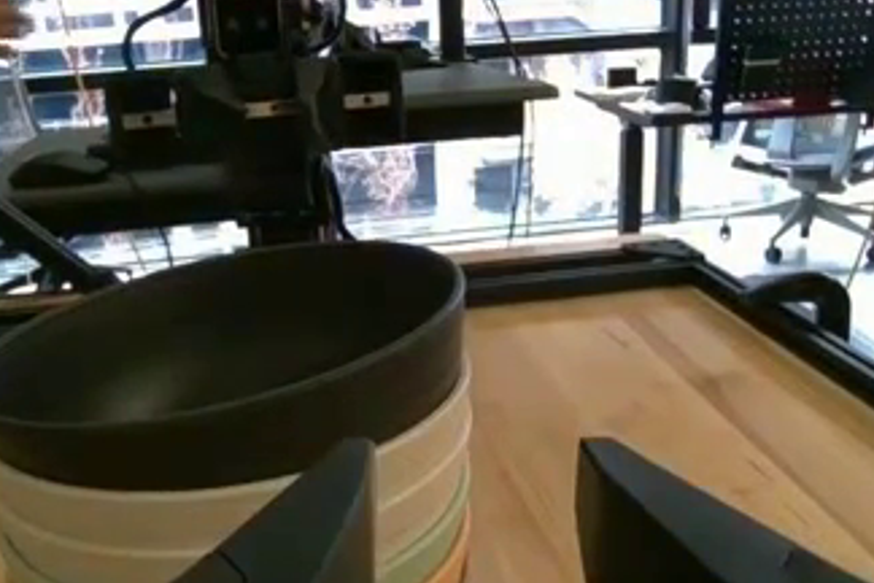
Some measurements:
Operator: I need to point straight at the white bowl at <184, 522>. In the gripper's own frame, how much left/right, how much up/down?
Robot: Left: 64 mm, then down: 63 mm
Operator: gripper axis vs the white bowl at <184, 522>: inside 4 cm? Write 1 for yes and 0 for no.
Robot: 0
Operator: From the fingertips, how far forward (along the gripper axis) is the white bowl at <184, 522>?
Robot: 86 mm
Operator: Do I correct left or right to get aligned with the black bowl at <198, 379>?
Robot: Left
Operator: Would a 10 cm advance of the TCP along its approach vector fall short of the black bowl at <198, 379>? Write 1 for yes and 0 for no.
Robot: 1
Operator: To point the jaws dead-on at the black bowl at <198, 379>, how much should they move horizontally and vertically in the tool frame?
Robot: Left: 88 mm, then down: 78 mm
